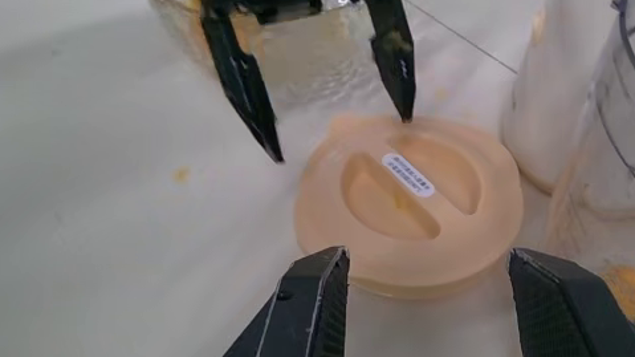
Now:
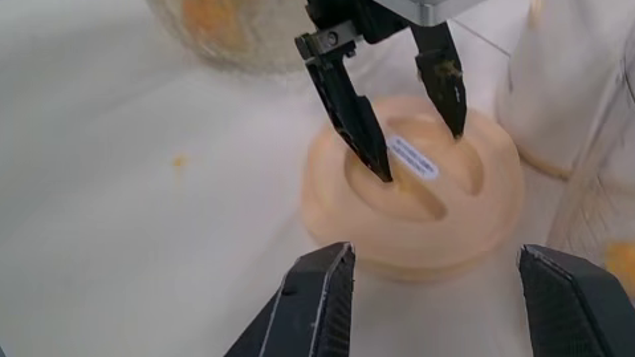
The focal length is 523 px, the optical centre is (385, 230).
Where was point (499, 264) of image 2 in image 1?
[493, 286]
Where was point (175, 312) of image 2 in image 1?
[163, 323]
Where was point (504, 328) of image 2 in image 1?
[494, 352]
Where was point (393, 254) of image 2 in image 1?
[382, 271]
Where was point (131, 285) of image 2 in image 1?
[123, 295]
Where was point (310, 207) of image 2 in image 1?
[303, 222]
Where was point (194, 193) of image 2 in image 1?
[192, 205]
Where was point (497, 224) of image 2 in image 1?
[493, 245]
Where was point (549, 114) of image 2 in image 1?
[550, 133]
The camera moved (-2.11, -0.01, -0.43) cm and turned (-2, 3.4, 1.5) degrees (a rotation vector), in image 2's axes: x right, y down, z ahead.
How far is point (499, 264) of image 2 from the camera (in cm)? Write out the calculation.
Same point in image 1: (493, 286)
Lens distortion: small
With the camera's turn undone = (493, 286) rotated by (2, -3.4, -1.5) degrees = (462, 265)
Shift in x = 462 - 499 = -37 px
Pixels from centre = 462 - 385 = 77 px
Depth = (focal length × move right - pixels from centre × move ahead) / shift = (523 × (-2.11) - 77 × (-0.43)) / (-37) = (-1103.53 - (-33.11)) / (-37) = -1070.42 / (-37) = 28.9 cm
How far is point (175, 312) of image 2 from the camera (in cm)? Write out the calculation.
Same point in image 1: (163, 323)
Lens distortion: small
With the camera's turn undone = (163, 323) rotated by (2, -3.4, -1.5) degrees = (129, 313)
Shift in x = 129 - 175 = -46 px
Pixels from centre = 129 - 385 = -256 px
Depth = (focal length × move right - pixels from centre × move ahead) / shift = (523 × (-2.11) - (-256) × (-0.43)) / (-46) = (-1103.53 - 110.08) / (-46) = -1213.61 / (-46) = 26.4 cm
